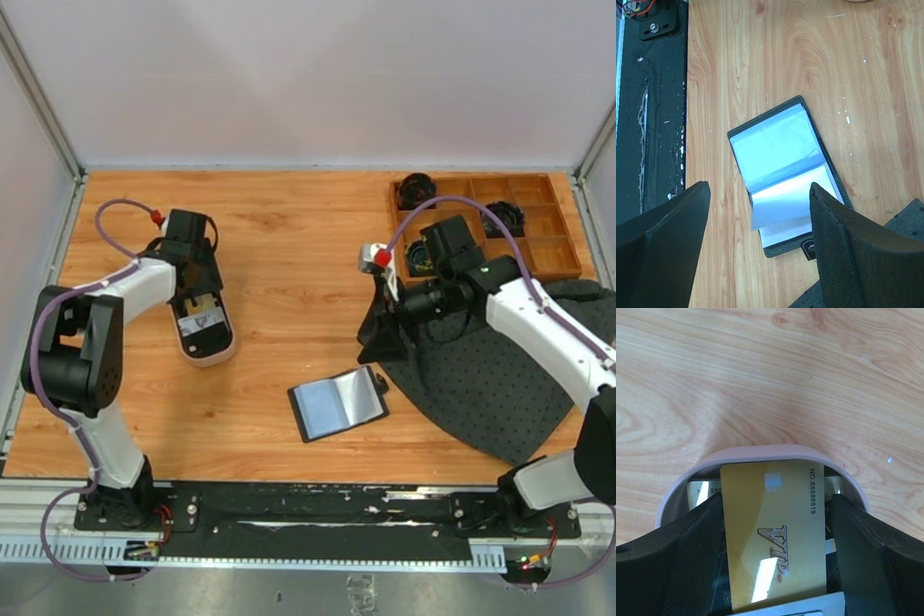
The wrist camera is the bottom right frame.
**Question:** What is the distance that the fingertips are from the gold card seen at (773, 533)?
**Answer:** 18 mm

